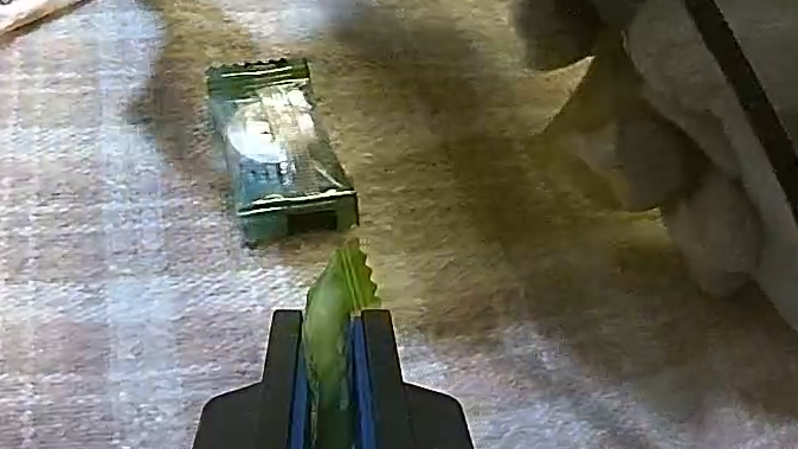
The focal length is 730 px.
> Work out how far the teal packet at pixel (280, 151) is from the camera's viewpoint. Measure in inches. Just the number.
6.1
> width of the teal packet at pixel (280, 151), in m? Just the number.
0.023
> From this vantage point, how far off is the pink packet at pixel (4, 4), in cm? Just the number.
17.0
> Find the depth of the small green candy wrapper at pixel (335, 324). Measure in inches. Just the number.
4.9
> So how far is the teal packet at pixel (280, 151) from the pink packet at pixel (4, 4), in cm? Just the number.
8.3
